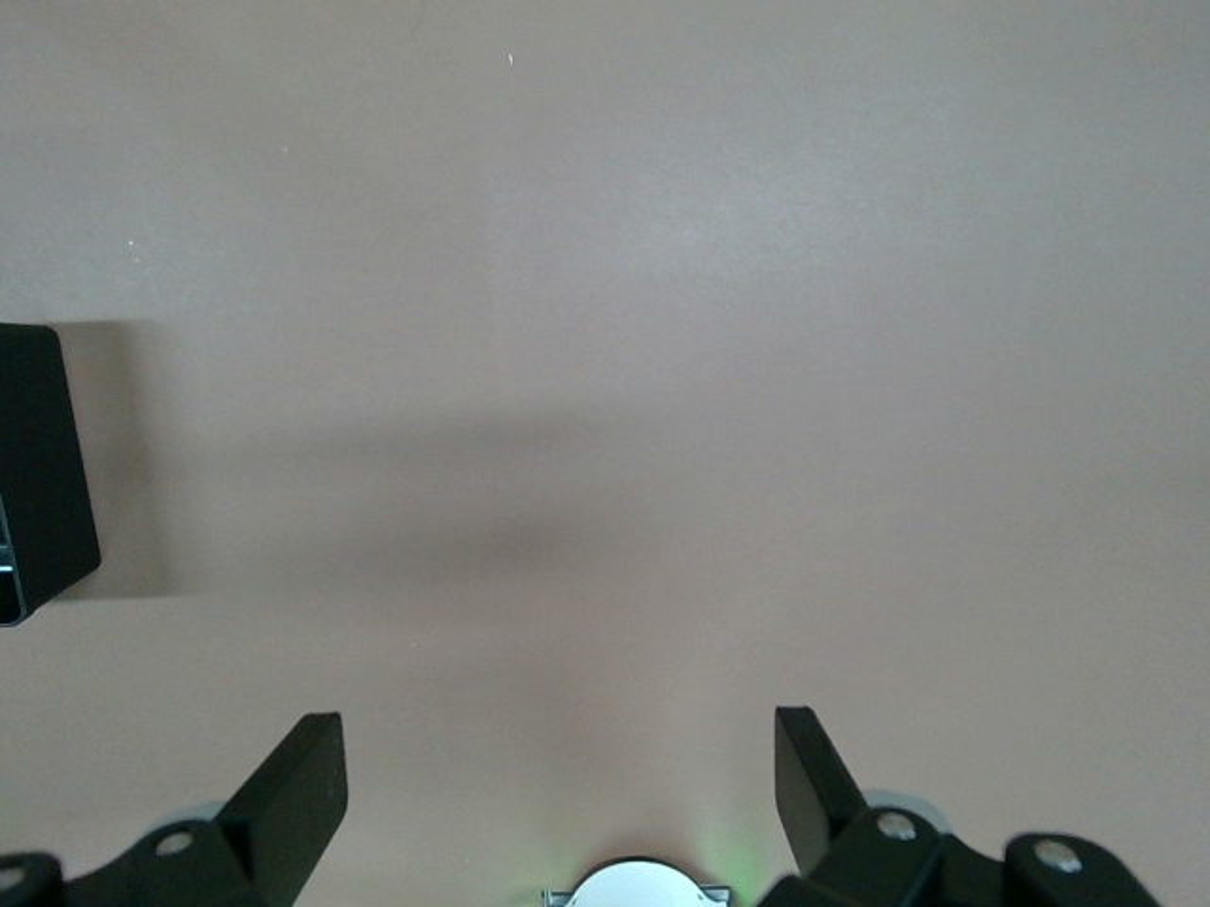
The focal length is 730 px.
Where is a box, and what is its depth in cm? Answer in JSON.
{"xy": [38, 475], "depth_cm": 58.7}
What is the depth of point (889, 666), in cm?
68.0
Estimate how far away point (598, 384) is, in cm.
63.2
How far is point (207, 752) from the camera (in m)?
0.716
